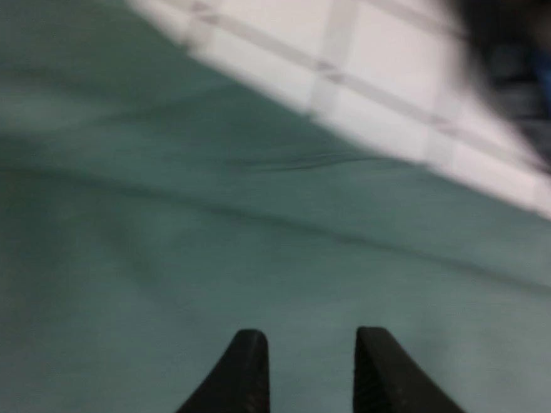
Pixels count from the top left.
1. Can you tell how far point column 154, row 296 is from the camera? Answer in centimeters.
21.1 cm
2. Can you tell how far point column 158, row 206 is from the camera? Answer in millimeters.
215 mm
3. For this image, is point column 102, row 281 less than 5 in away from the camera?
No
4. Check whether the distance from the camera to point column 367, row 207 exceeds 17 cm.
Yes
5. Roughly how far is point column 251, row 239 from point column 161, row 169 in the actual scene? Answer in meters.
0.044 m
